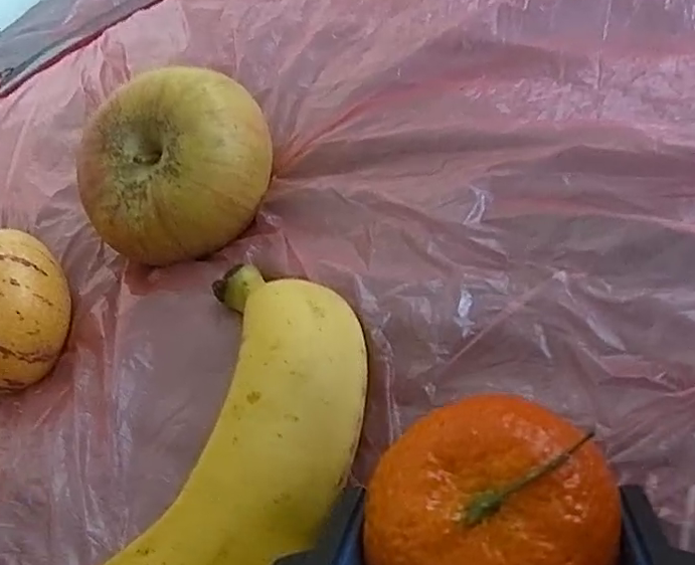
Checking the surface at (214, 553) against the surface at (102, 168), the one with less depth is the surface at (214, 553).
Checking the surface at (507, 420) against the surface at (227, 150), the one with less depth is the surface at (507, 420).
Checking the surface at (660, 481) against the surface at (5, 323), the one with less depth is the surface at (660, 481).
